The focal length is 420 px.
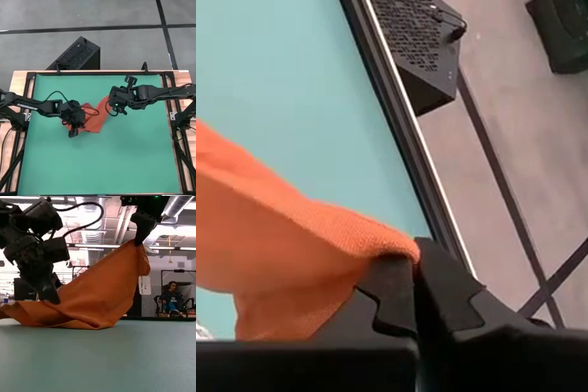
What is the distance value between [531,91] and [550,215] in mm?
728

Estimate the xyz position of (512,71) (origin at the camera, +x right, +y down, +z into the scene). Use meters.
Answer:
(0.679, -0.706, 2.388)

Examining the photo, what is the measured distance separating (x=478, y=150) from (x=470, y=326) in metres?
2.035

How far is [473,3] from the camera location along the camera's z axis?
2282 millimetres

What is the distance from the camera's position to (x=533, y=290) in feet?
6.897

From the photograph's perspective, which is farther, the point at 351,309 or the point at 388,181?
the point at 388,181

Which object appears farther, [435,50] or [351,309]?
[435,50]

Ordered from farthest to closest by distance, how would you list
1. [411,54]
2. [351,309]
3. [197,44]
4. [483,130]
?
[483,130], [411,54], [197,44], [351,309]

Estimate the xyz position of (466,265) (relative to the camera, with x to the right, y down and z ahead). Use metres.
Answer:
(0.078, 0.074, 0.451)

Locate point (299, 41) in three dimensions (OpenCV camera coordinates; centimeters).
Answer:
(-8.8, -14.5, 38.4)

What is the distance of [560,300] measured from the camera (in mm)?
2232

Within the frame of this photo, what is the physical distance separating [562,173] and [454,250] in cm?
227.2

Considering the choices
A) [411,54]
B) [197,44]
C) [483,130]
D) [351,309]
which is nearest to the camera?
[351,309]

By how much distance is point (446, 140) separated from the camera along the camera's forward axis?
190.7cm

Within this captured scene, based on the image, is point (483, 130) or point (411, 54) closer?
point (411, 54)

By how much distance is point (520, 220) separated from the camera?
215.1 cm

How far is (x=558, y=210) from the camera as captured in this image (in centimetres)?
239.9

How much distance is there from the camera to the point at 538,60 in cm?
260.3

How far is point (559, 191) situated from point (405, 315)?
2.554 metres

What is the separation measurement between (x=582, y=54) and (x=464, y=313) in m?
2.887

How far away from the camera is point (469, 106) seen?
2.068 metres

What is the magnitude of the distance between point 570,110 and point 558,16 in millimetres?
588

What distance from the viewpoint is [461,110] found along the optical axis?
2.027 meters
